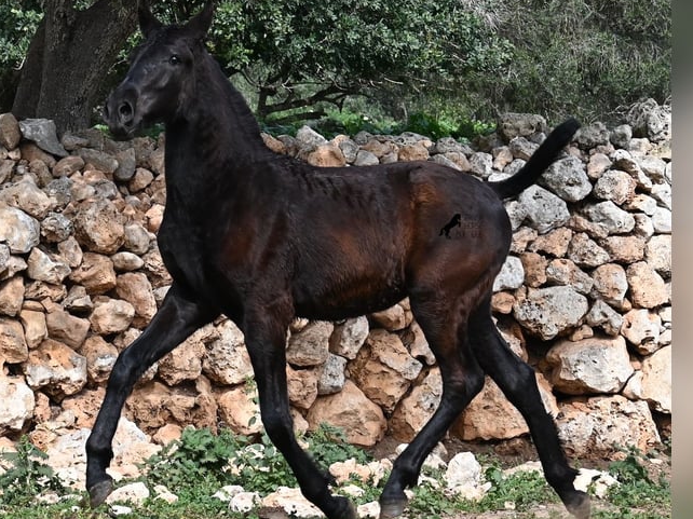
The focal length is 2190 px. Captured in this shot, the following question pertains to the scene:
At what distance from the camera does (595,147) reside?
723 inches

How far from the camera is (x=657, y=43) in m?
28.8

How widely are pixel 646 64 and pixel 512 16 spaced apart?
73.5 inches

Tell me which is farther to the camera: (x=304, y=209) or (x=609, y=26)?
(x=609, y=26)

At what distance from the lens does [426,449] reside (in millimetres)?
10360

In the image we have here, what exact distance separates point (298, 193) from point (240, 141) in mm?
367

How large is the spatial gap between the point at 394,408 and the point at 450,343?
6813 mm

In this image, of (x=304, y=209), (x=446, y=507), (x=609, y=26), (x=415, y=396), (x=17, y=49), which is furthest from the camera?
(x=609, y=26)

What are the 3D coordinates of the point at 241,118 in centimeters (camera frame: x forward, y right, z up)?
(1026, -49, 66)

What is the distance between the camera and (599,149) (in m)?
18.3

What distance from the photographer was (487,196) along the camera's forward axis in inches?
424

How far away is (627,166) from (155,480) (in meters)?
6.48

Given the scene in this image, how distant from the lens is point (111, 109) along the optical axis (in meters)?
9.05

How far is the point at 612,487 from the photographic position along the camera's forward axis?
13622mm

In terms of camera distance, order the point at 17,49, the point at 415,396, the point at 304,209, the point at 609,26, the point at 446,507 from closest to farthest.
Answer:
the point at 304,209 → the point at 446,507 → the point at 415,396 → the point at 17,49 → the point at 609,26

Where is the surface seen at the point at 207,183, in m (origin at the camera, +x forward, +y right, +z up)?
(9.96, -0.63, 0.34)

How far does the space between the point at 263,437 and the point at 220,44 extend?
6680 mm

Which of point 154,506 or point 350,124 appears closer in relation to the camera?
point 154,506

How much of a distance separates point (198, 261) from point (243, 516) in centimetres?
210

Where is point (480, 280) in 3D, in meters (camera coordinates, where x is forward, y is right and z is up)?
(10.50, 0.64, -0.10)

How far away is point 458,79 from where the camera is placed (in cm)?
2524

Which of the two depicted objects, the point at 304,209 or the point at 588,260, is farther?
the point at 588,260

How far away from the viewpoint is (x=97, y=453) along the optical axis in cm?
992
